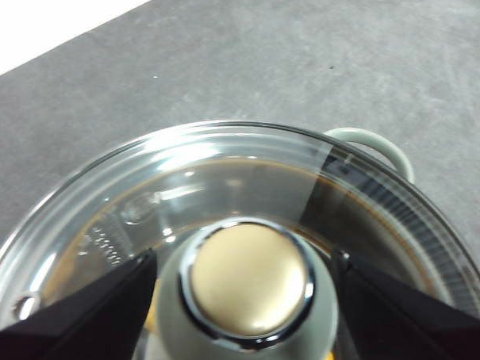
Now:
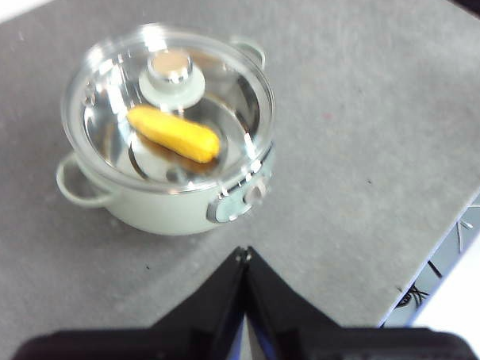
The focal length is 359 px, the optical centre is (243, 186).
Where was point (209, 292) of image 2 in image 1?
on the gripper
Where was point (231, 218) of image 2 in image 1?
out of view
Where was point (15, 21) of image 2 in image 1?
out of view
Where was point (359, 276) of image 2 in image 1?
out of view
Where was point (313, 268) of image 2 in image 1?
out of view
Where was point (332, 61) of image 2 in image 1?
[459, 128]
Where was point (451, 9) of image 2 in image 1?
out of view
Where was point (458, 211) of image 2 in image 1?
out of view
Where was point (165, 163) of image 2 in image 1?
out of view
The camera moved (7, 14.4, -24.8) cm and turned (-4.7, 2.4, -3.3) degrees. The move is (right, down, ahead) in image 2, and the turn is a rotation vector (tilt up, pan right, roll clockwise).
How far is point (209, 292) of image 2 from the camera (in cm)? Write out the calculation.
Same point in image 1: it moves with the camera, so can't triangulate
Depth ~ 9.4 cm
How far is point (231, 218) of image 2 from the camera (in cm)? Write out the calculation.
Same point in image 1: out of view, so can't triangulate
Depth ~ 44.7 cm
